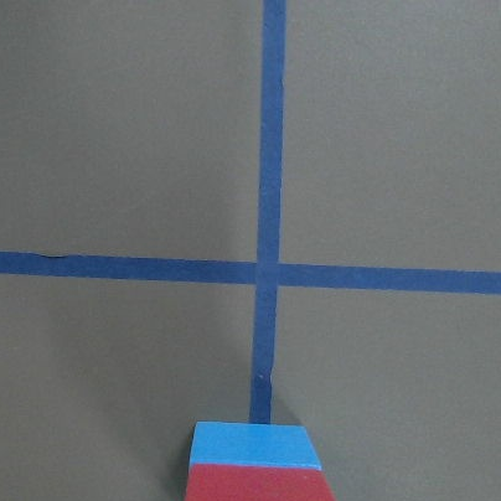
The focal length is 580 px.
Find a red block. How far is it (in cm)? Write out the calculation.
Position in the image: (228, 496)
Edges: (186, 497), (332, 497)
Apparent size = 332 - 186 = 146 px
Real size ≈ 4.8 cm
Distance = focal length · real size / apparent size = 580 · 4.8 / 146 = 19.1 cm
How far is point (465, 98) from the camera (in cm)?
25.2
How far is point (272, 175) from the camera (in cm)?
25.4
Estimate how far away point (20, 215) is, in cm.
25.6
